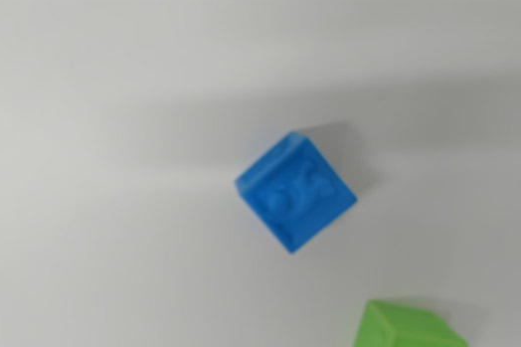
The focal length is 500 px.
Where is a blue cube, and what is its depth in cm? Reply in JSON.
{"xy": [292, 188], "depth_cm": 31.9}
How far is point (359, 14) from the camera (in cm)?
33.7
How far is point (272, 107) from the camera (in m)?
0.351
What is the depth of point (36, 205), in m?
0.366
